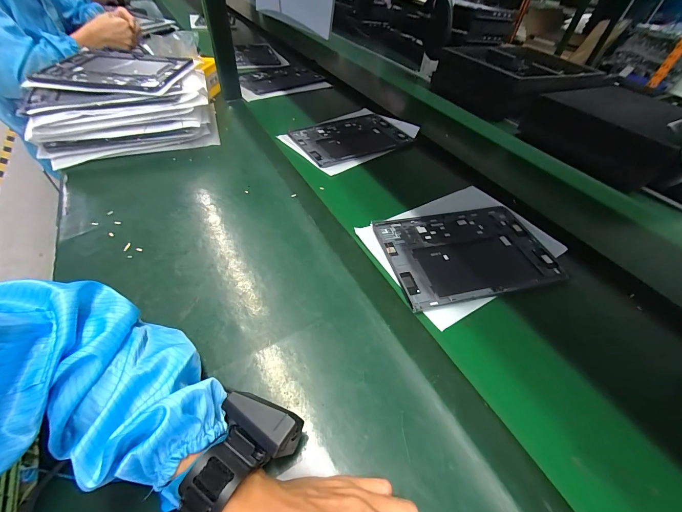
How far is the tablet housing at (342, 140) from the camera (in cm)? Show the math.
Opposite edges: (287, 134), (412, 139)
Real size: about 29.2 cm
Size in the image = sqrt((412 - 287)^2 + (139 - 134)^2) = 125 px
Focal length: about 290 px
Distance = focal length * real size / size in the image = 290 * 29.2 / 125 = 67.7 cm
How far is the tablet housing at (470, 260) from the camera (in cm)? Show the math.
Opposite edges: (373, 223), (565, 277)
Real size: about 30.8 cm
Size in the image = sqrt((565 - 373)^2 + (277 - 223)^2) = 199 px
Distance = focal length * real size / size in the image = 290 * 30.8 / 199 = 44.9 cm
